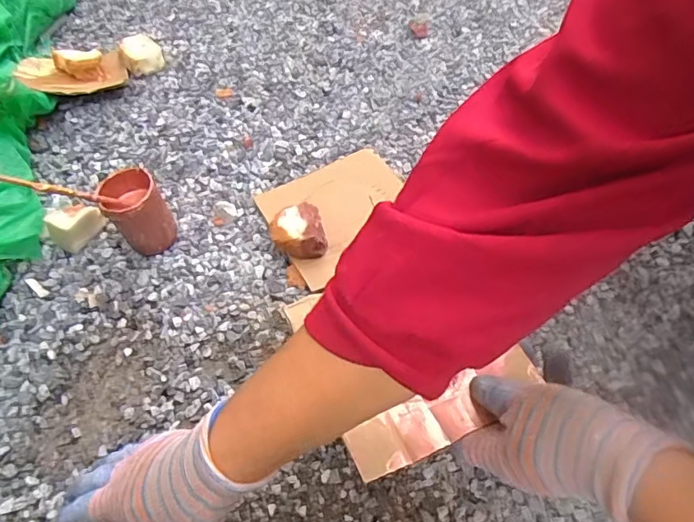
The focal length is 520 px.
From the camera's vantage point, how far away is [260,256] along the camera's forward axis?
529mm

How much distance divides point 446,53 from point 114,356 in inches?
23.00

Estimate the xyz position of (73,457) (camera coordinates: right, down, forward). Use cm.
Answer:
(-23.2, 16.5, 43.0)

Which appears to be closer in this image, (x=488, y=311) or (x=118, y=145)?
(x=488, y=311)

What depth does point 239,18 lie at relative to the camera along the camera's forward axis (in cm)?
78.3

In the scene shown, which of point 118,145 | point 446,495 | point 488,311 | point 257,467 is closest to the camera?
point 488,311

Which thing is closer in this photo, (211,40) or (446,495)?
(446,495)

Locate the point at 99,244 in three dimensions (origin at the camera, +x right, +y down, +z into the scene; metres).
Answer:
(-0.267, -0.018, 0.537)

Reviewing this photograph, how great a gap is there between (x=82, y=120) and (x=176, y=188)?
0.592 feet

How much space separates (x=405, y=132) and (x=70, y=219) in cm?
39.3

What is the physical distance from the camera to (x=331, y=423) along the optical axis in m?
0.29

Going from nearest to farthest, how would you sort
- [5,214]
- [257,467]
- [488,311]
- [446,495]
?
[488,311]
[257,467]
[446,495]
[5,214]

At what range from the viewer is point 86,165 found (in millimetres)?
592

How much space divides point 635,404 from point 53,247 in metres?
0.57

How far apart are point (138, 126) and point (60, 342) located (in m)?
0.30

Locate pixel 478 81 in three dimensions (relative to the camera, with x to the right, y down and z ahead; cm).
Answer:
(17.3, -24.0, 70.2)

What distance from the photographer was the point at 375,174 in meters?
0.59

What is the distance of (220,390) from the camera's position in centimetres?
46.2

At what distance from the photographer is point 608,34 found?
7.74 inches

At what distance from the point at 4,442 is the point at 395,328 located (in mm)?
377

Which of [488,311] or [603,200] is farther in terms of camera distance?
[488,311]

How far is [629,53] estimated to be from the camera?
19.2cm

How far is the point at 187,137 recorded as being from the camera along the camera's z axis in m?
0.62
